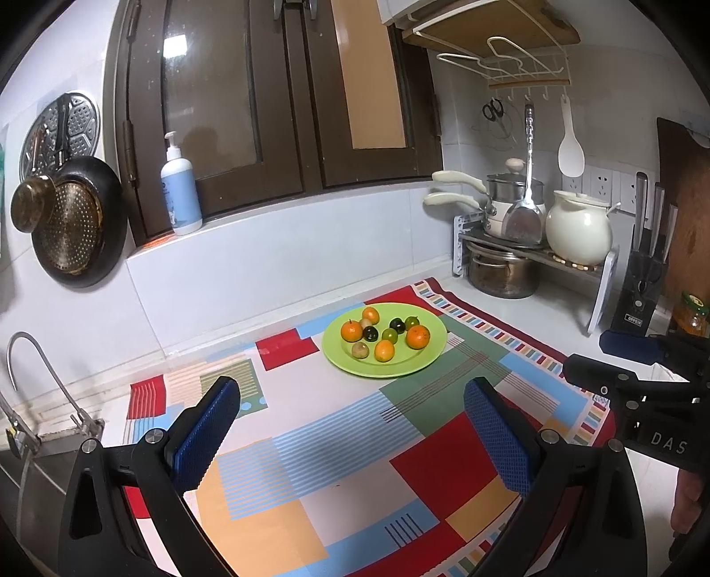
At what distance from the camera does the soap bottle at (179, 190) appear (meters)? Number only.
0.355

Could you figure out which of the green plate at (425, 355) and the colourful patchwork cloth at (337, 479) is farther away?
green plate

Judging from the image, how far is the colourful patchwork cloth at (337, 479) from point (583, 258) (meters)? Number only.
0.535

